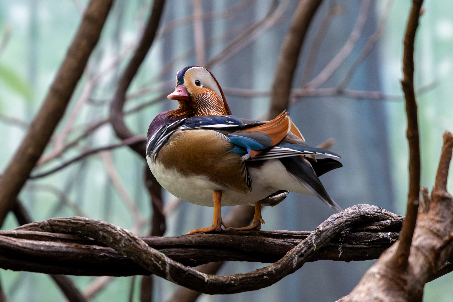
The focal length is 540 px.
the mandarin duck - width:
193 mm.
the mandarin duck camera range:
844 mm.
